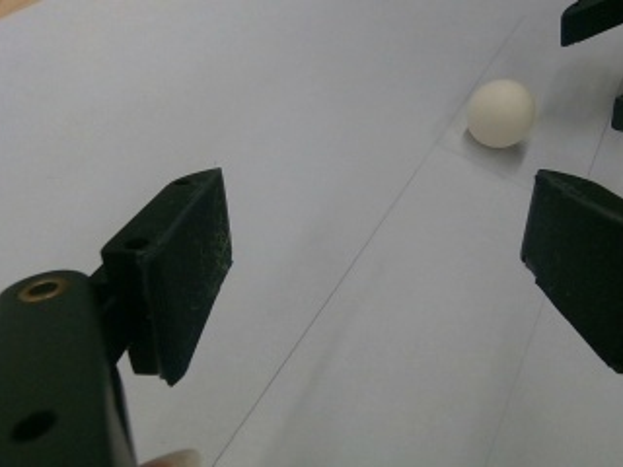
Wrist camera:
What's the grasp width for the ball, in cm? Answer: 3.8
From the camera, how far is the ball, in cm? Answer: 24.1
